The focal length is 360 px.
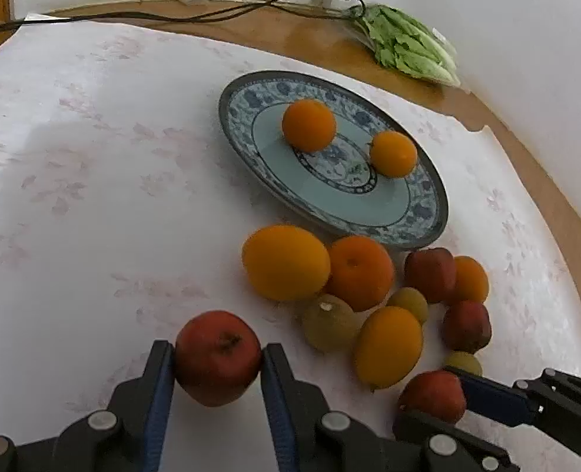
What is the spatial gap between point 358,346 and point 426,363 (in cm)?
5.7

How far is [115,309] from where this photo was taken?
131 millimetres

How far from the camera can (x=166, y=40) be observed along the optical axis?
0.981 feet

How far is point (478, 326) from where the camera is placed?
176 millimetres

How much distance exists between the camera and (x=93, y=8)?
1.034 feet

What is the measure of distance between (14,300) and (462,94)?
0.73 meters

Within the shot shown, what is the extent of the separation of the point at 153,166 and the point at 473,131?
1.558ft

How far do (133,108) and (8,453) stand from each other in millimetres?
213

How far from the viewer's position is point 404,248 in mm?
196

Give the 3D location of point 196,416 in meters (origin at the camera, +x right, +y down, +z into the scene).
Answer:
(-0.033, 0.068, 0.120)

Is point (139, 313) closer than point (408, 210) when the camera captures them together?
Yes

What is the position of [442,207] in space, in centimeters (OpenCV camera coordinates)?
(11.2, -2.1, 24.7)

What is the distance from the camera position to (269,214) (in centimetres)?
19.7

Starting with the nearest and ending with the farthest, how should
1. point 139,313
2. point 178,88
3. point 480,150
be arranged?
point 139,313 → point 178,88 → point 480,150

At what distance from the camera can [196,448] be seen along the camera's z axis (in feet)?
0.37

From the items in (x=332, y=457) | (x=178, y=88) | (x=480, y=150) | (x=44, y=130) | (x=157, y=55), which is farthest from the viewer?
(x=480, y=150)

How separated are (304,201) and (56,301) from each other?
13.9 cm

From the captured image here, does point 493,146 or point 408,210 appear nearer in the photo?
point 408,210

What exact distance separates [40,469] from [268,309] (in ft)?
0.39

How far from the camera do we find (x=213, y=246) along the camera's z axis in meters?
0.17

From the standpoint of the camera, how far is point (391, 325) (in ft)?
0.50

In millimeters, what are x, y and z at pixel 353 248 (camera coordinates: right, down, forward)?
(29, 6, 167)

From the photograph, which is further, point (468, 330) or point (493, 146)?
point (493, 146)
